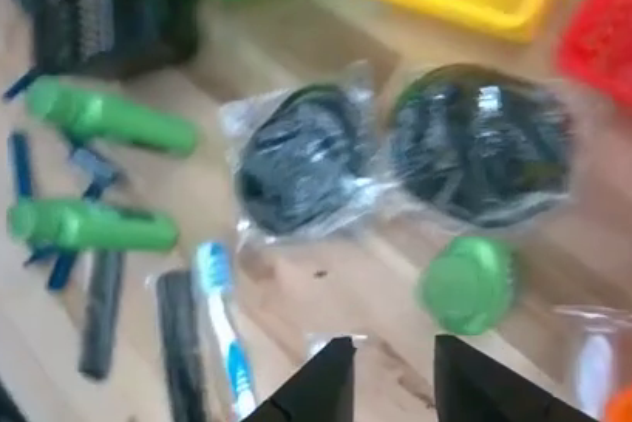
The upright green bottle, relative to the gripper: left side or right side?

Right.

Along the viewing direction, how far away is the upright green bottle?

~167 millimeters.

